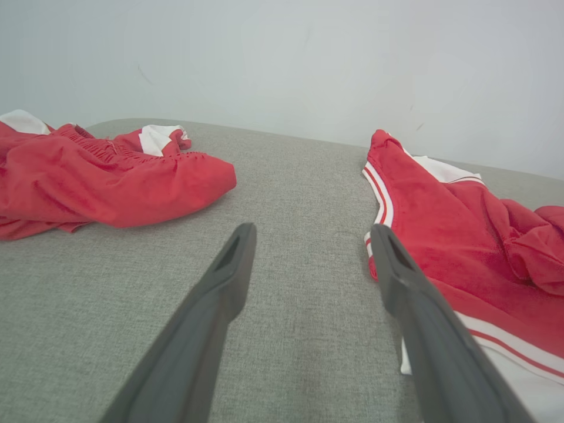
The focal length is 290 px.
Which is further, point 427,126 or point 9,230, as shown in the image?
point 427,126

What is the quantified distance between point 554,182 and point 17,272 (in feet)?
2.24

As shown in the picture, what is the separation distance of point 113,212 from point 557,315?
0.34 meters

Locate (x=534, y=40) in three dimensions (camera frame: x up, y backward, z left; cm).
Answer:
(32.9, -49.4, -48.2)

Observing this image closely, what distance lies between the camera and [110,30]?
0.56 meters

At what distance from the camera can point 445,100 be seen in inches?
22.35

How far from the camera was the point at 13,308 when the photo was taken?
7.19 inches

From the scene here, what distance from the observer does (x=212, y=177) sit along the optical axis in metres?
0.25

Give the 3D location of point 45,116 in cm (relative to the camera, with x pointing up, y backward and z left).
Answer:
(21.4, -65.7, 52.9)

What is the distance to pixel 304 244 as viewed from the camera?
0.24 metres

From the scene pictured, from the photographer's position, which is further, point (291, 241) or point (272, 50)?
point (272, 50)

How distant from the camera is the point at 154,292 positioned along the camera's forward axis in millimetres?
195

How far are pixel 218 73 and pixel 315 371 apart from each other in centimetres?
58.0

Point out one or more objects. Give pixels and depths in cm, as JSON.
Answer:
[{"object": "jersey", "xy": [513, 258], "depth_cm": 20.3}]

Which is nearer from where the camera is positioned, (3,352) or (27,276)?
(3,352)

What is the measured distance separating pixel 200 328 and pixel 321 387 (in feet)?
0.40

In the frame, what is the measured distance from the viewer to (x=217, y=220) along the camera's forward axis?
253 millimetres

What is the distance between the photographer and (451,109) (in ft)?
1.89
